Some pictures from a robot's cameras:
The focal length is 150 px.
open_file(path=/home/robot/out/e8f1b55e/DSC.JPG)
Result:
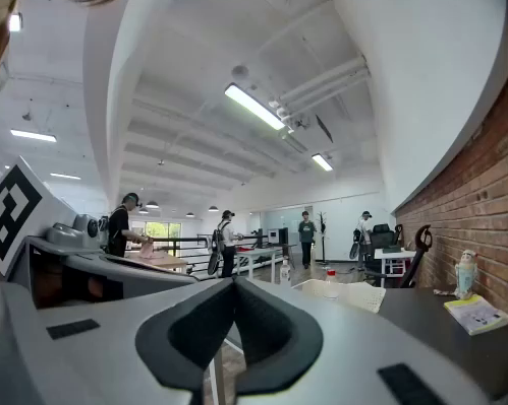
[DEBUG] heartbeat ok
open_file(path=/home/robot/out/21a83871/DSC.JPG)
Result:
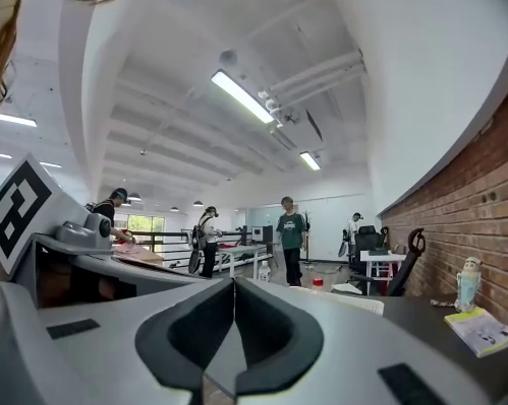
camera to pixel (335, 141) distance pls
3.61 m
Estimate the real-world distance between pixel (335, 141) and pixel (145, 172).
6.59 m
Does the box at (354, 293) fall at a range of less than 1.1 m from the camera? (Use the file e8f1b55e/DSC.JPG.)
Yes
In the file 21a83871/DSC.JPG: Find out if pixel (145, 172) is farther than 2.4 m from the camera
Yes
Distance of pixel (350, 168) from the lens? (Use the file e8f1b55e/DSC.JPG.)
4.82 m
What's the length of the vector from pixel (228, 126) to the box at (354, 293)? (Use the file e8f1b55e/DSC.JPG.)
3.63 m
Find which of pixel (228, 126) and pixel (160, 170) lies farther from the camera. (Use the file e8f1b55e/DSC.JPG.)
Pixel (160, 170)
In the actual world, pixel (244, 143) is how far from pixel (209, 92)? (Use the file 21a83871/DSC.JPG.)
1.84 m
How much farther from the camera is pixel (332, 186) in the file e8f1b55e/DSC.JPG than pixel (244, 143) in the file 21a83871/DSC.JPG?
1.15 m
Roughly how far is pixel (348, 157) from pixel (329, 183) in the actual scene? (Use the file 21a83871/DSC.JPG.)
1.09 m
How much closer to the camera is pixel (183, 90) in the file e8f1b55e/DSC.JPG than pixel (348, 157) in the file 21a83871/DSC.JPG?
2.21 m
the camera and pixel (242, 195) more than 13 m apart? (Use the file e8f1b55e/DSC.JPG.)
No
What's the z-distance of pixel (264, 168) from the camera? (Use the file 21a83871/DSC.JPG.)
6.33 m
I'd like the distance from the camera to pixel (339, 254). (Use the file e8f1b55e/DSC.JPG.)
4.69 m
